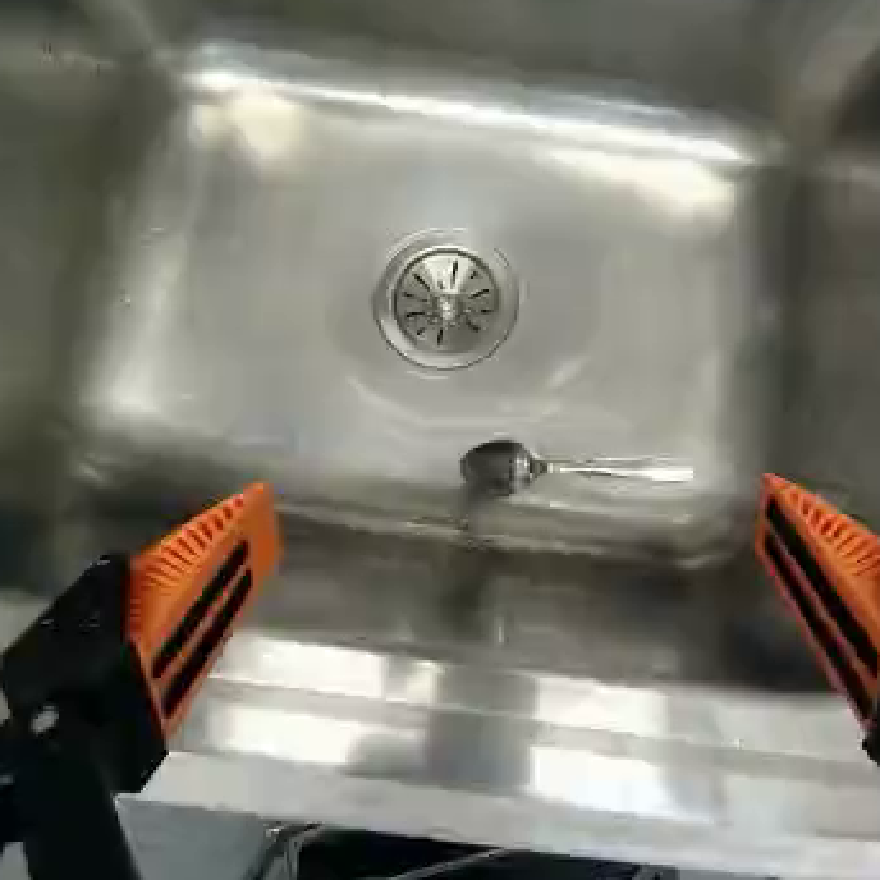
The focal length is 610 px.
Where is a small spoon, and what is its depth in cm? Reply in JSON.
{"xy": [497, 469], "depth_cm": 44.4}
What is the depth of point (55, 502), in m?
0.387
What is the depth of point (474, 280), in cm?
47.6
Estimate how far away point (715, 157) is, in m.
0.483
